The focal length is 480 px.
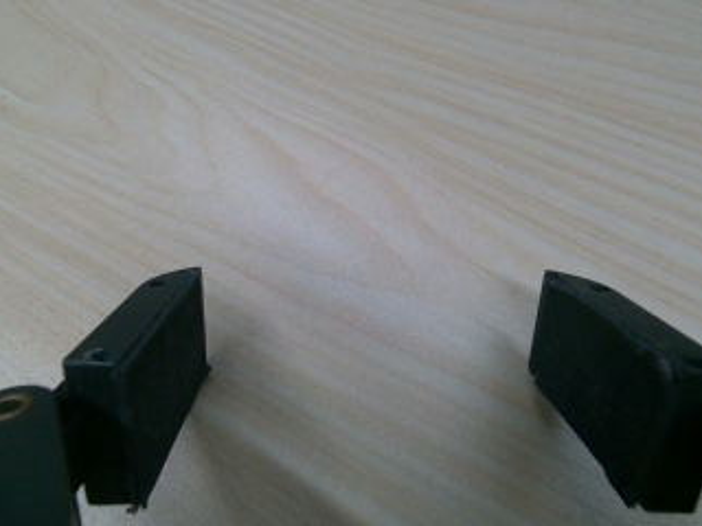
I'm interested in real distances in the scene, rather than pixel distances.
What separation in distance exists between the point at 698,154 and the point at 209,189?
0.453ft

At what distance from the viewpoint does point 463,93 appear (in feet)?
0.492

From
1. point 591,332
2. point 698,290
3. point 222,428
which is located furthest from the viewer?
point 698,290

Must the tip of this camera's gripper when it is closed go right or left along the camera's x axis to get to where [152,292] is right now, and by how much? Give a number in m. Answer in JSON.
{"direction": "left", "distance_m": 0.034}

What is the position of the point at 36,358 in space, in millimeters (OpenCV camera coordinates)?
(-70, 21, 102)

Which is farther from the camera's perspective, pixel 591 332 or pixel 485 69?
pixel 485 69

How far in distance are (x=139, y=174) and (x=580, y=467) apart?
0.127 m

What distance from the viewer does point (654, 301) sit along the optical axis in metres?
0.116

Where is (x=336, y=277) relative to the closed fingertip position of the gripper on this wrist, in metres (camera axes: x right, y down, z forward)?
(-0.005, -0.003, 0.003)

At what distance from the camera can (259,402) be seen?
100mm

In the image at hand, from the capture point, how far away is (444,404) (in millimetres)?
102

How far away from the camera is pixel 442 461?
96mm

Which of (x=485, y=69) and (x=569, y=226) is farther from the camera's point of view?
(x=485, y=69)

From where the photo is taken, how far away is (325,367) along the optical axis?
10.4 cm

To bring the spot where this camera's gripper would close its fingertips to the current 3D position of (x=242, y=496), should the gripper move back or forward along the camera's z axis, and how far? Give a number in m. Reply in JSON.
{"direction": "back", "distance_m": 0.022}

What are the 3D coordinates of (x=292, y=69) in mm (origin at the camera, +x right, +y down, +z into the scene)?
(-19, -63, 153)

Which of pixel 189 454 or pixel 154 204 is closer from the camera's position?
pixel 189 454

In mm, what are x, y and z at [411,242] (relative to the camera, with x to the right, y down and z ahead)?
(15, -5, 121)

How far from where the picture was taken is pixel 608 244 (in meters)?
0.124

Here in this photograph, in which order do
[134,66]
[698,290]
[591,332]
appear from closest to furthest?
[591,332], [698,290], [134,66]

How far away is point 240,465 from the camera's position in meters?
0.093

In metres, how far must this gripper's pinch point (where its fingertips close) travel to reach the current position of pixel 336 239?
0.016

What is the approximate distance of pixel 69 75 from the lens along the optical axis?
5.82 inches

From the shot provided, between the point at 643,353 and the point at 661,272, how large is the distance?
2.62 inches

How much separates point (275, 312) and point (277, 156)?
48mm

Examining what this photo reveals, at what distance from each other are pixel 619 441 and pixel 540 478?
0.031 meters

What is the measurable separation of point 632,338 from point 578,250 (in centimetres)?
5.9
